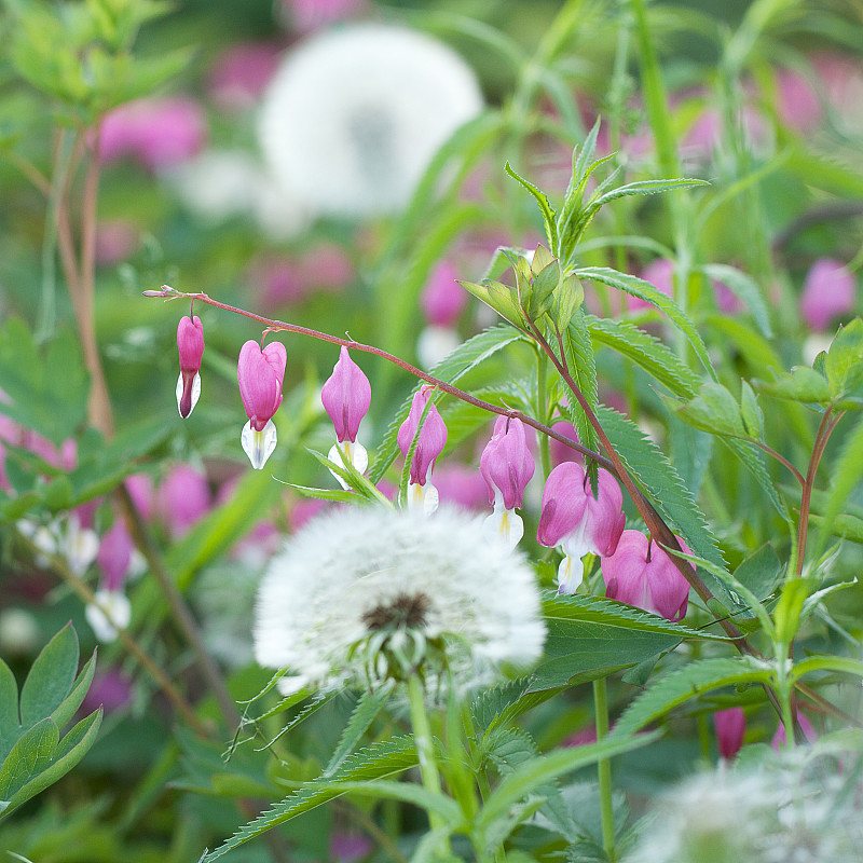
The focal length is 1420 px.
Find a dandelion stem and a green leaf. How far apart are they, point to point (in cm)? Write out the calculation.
Dandelion stem: pixel (424, 743), depth: about 24.9 cm
Green leaf: pixel (549, 772), depth: about 24.1 cm
Offset in the image plane: about 2.1 cm
Depth offset = 24.9 - 24.1 = 0.8 cm
Straight-line distance = sqrt(offset in the image plane^2 + depth offset^2) = sqrt(2.1^2 + 0.8^2) = 2.2 cm
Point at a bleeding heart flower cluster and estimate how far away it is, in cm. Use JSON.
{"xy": [501, 470], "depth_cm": 28.9}
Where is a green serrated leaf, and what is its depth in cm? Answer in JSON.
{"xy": [663, 490], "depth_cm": 28.4}
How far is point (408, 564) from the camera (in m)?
0.26
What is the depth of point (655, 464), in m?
0.29
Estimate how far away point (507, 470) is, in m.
0.29
